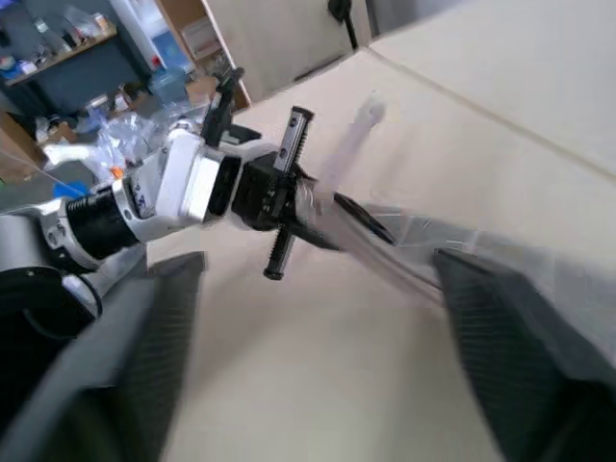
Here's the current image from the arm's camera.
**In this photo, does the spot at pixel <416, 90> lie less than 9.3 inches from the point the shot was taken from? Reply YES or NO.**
NO

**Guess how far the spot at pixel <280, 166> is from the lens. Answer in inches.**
9.0 inches

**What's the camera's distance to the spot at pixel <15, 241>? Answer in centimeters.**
27.4 centimeters

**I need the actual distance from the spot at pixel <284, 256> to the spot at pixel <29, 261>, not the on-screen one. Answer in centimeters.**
18.8 centimeters

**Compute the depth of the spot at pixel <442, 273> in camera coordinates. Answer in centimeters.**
10.0 centimeters

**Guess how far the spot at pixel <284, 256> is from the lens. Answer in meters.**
0.258 meters

